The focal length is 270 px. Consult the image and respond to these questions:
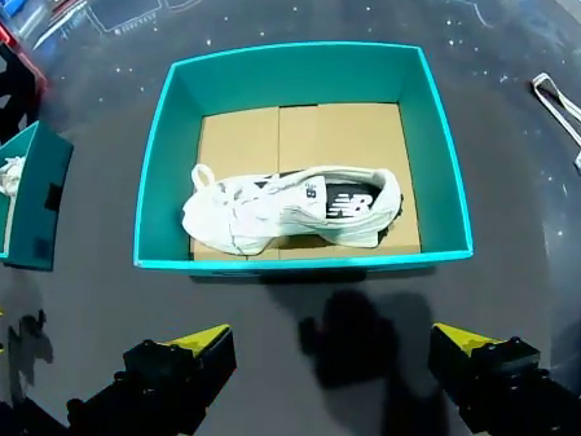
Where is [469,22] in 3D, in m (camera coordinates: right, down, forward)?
(0.474, -0.576, 0.509)

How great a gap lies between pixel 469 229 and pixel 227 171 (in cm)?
35.7

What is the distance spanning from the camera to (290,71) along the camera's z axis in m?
0.378

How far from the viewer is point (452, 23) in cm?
50.7

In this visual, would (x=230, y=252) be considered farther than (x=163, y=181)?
Yes

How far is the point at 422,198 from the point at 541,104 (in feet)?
1.646

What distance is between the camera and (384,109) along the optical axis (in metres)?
0.437

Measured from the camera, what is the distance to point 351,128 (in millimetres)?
433

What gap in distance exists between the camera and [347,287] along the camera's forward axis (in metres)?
0.375

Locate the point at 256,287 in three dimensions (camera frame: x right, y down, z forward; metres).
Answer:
(-0.050, 0.100, 0.389)

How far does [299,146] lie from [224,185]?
143mm

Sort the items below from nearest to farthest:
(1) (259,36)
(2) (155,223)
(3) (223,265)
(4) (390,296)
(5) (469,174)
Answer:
(3) (223,265) → (2) (155,223) → (4) (390,296) → (5) (469,174) → (1) (259,36)

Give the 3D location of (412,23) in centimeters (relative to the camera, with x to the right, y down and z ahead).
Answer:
(27.7, -49.3, 51.0)

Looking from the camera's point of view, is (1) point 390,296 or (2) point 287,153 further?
(2) point 287,153

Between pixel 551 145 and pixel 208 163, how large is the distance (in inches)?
28.45

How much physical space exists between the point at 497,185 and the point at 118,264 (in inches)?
27.45

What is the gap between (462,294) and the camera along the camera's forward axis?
1.145ft

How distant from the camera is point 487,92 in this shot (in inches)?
17.26

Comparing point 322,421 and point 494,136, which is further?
point 494,136

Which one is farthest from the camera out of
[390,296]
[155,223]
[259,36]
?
[259,36]

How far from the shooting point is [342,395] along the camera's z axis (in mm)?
333

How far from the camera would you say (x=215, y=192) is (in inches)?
13.94

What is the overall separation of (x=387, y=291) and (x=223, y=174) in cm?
31.2
